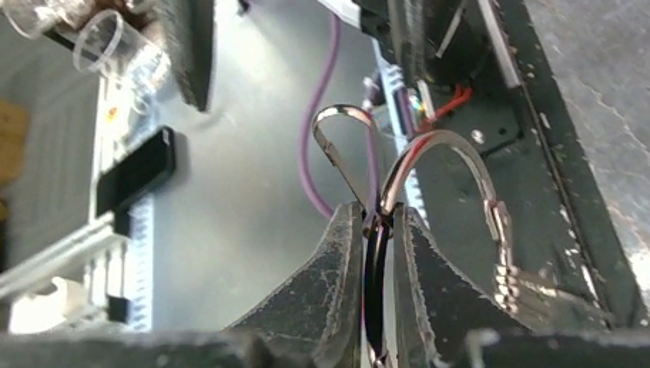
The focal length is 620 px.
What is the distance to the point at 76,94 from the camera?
267.1cm

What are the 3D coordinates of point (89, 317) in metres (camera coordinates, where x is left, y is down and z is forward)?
(0.277, 0.157, 0.772)

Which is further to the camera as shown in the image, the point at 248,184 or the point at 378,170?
the point at 248,184

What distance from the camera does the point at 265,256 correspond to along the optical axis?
2.069 ft

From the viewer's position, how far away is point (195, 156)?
2.473 ft

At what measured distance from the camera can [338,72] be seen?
655 mm

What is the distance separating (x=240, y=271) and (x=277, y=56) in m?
0.25

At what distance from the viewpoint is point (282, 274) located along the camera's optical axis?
1.998 ft

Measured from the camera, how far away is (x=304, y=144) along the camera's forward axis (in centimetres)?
64.2

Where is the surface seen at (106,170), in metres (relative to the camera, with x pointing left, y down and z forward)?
(0.289, -0.020, 0.854)

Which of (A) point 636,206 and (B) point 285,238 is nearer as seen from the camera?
(A) point 636,206

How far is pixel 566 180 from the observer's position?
0.47m

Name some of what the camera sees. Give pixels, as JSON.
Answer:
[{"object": "keyring", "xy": [431, 137]}, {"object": "small silver key", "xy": [498, 238]}]

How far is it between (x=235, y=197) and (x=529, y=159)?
33.1 cm

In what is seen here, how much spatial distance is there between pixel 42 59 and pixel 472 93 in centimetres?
292.3

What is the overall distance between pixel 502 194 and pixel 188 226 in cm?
37.7

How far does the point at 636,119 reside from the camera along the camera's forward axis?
1.457 ft

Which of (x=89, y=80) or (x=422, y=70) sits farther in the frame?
(x=89, y=80)
